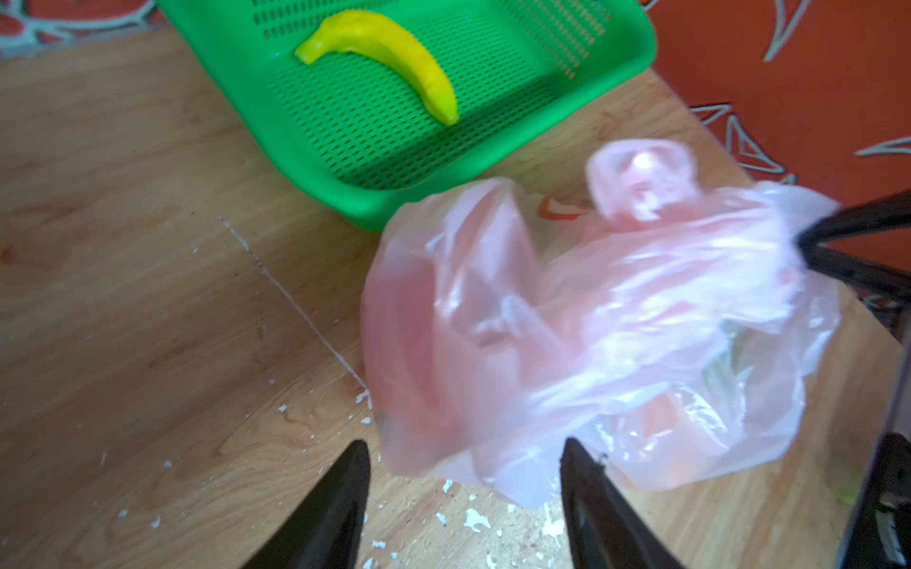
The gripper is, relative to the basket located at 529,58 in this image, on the left.
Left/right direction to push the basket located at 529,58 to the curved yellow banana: left.
